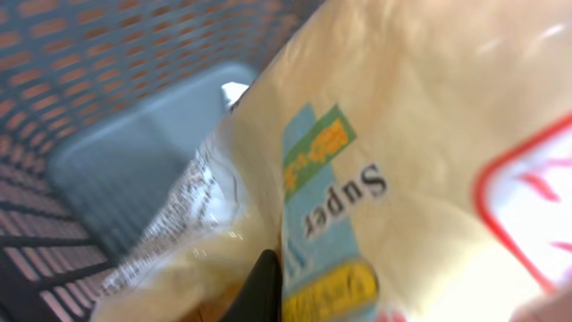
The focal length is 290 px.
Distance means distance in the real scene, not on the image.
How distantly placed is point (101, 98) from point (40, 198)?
0.444 feet

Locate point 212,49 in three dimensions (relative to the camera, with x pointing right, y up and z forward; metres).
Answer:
(-0.116, 0.174, 0.449)

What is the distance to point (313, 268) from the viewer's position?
67mm

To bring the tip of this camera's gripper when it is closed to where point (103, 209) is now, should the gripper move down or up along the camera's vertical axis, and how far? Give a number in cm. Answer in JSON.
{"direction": "down", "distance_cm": 2.9}

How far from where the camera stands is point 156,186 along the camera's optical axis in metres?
0.418

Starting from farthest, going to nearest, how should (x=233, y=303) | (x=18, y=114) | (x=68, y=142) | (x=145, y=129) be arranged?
(x=145, y=129) > (x=68, y=142) > (x=18, y=114) > (x=233, y=303)

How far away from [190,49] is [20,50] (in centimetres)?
20.0

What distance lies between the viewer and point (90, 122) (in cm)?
38.8

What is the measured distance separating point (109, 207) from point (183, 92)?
8.11 inches

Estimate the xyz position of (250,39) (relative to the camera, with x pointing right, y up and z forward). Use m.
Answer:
(-0.060, 0.201, 0.477)

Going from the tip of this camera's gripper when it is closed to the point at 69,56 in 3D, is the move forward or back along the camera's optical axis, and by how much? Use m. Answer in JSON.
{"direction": "forward", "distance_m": 0.190}

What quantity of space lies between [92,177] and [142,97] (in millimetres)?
130

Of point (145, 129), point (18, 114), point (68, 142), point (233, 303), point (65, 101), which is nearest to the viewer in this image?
point (233, 303)

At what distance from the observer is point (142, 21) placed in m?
0.313

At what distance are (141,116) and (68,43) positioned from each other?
0.169 m

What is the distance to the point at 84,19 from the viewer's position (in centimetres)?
26.5

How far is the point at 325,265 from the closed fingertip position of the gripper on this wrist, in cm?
3.3

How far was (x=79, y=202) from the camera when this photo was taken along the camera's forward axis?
0.371m

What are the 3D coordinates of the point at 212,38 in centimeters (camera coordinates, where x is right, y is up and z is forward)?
(-11.0, 18.1, 42.6)

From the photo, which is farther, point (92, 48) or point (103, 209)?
point (103, 209)

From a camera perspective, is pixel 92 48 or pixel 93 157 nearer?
pixel 92 48

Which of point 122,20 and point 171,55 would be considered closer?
point 122,20

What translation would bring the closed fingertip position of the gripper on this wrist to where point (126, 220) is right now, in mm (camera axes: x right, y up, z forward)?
(-215, -45, 293)

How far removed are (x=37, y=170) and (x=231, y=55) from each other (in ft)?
1.054

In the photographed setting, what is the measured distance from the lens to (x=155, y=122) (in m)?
0.443

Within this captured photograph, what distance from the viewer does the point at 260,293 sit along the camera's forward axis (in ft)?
0.222

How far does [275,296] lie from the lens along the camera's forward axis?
72 mm
